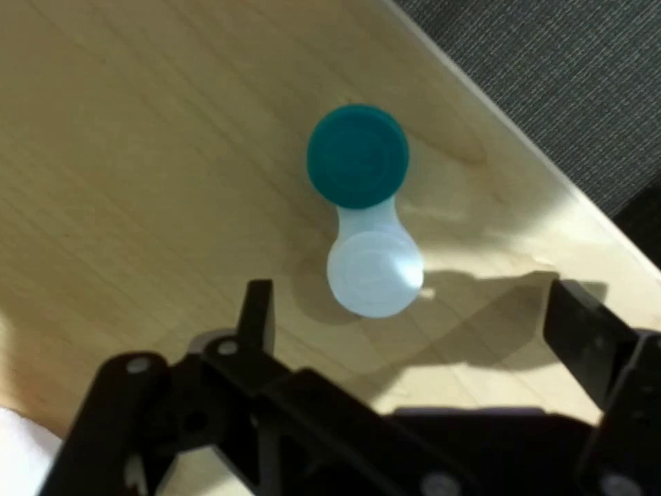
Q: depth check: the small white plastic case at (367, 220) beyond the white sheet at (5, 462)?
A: no
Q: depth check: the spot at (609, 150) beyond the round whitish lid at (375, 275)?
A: yes
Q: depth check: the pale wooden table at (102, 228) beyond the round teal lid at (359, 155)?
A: yes
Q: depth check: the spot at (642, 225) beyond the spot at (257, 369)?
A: yes
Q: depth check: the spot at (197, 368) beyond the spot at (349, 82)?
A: no
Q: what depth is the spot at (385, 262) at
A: 15.2 centimeters
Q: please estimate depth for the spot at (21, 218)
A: 17.5 centimeters
